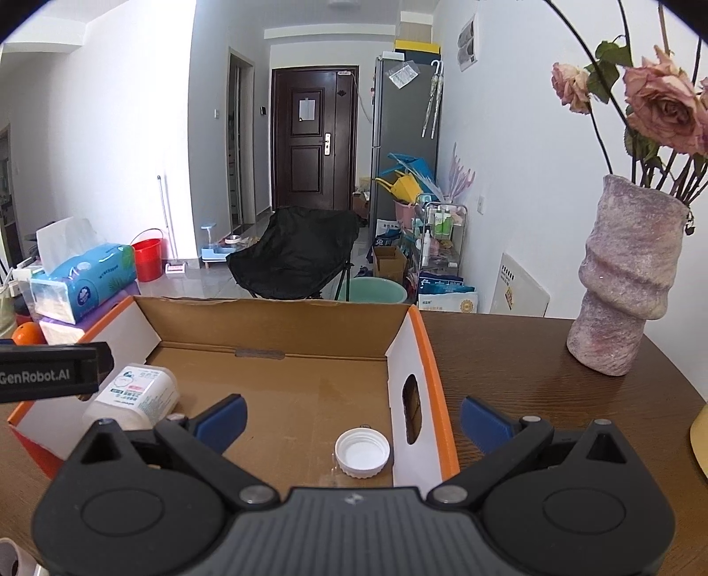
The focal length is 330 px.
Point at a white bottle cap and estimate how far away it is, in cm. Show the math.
Location: (363, 453)
Edges: (333, 453), (390, 453)
Size in pixels = 390 - 333 = 57 px
Real size ≈ 4.2 cm
Distance = focal length · real size / size in pixels = 330 · 4.2 / 57 = 24.3 cm
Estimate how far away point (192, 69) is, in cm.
174.1
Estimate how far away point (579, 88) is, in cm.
23.4
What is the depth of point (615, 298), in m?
0.282
